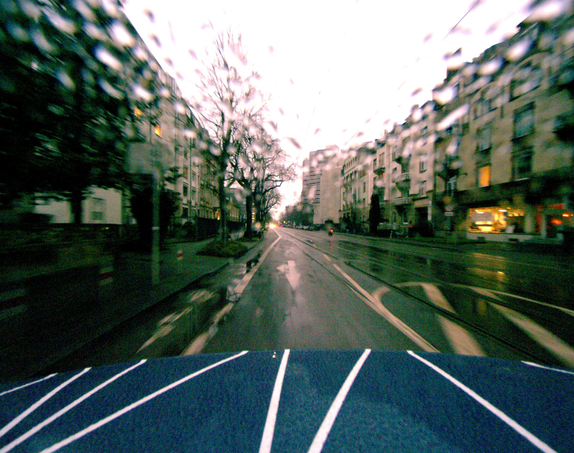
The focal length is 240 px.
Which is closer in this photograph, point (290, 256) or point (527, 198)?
point (290, 256)

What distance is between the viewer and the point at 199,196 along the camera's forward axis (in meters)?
40.6

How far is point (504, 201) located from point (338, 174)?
57.3 metres

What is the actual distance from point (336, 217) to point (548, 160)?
58069mm

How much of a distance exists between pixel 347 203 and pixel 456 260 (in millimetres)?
51959

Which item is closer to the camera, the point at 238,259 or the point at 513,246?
the point at 238,259

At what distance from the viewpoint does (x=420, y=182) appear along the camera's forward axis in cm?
3226

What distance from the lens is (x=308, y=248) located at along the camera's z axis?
1610 centimetres

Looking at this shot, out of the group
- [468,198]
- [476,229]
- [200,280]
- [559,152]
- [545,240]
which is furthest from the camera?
[476,229]

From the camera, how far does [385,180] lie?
41287mm

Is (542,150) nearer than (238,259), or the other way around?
(238,259)

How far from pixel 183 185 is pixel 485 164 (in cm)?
3404

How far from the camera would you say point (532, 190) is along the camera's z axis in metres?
17.6

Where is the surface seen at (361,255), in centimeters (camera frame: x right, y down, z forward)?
(394, 155, 1250)

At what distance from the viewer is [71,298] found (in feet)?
16.7

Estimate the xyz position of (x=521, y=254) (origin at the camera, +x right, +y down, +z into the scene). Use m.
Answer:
(13.78, 1.67, 13.99)

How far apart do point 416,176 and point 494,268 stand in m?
26.7

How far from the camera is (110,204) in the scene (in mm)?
20196

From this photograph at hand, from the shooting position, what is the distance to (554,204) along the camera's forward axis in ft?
56.8

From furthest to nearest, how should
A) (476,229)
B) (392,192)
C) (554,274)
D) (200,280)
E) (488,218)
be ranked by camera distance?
1. (392,192)
2. (476,229)
3. (488,218)
4. (554,274)
5. (200,280)

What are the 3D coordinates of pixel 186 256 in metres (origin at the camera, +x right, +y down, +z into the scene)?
(-5.05, 1.49, 12.02)

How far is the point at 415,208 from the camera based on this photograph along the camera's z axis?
108 ft

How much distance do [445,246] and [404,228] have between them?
54.4 ft
